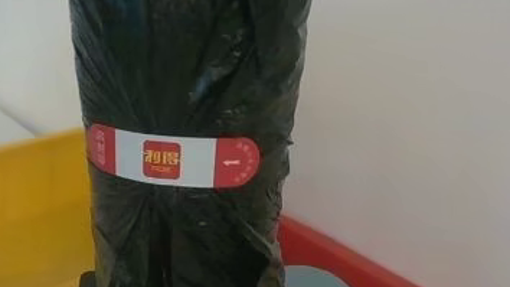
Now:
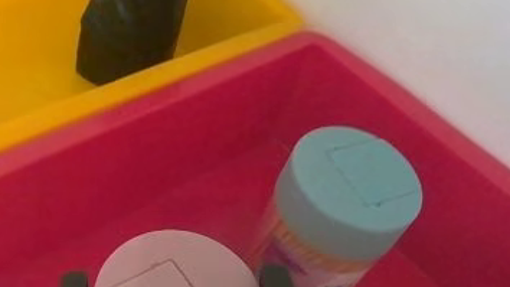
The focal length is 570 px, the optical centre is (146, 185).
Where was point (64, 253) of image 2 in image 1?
out of view
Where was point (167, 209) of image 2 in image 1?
out of view
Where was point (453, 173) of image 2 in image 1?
out of view
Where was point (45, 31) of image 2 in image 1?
[70, 230]
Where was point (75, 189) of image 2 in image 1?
out of view
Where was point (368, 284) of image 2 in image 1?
out of view
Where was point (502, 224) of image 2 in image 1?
out of view
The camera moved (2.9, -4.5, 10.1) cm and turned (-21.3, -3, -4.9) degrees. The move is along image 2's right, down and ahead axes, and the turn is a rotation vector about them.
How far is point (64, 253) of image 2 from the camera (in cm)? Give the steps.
Match in image 1: out of view, so can't triangulate
Depth ≈ 25.2 cm
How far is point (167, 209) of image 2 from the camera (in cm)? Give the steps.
Match in image 1: out of view, so can't triangulate
Depth ≈ 27.6 cm
